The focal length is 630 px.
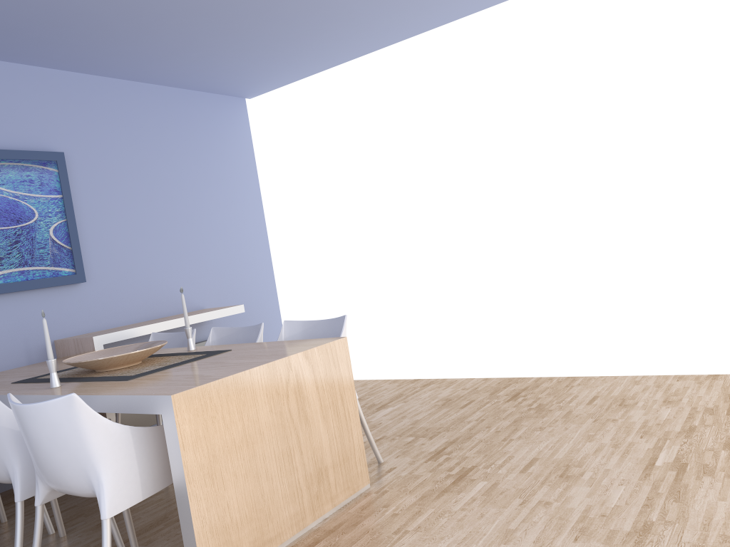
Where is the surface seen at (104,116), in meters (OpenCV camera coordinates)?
(-1.93, -1.17, 4.69)

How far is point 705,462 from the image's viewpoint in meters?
2.65

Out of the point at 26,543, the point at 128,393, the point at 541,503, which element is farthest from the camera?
the point at 26,543

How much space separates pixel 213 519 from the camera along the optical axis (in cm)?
221

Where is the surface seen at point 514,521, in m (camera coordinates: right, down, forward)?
(0.56, 0.94, 2.38)

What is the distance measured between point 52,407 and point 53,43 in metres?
2.85

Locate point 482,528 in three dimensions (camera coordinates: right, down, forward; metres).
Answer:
(0.44, 0.96, 2.37)

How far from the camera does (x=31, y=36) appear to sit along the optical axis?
382 cm

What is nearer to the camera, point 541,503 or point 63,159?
point 541,503

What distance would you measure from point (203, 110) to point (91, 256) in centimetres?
172

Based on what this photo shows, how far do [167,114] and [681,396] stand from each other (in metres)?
4.25

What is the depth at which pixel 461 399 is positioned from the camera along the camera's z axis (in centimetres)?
430

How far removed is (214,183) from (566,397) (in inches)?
133

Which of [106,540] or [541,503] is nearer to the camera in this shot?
[106,540]

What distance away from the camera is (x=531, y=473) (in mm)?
2829

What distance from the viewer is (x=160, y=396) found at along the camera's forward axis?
2.16 metres

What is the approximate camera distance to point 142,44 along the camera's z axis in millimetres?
4215

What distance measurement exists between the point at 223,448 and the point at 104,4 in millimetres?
2664

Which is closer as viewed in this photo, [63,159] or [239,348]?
[239,348]

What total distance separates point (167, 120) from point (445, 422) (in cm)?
328

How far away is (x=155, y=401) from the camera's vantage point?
2.18 metres

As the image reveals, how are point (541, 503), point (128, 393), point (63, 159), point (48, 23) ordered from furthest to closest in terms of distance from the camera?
point (63, 159) → point (48, 23) → point (541, 503) → point (128, 393)

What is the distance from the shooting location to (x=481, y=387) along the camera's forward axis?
4.57 meters
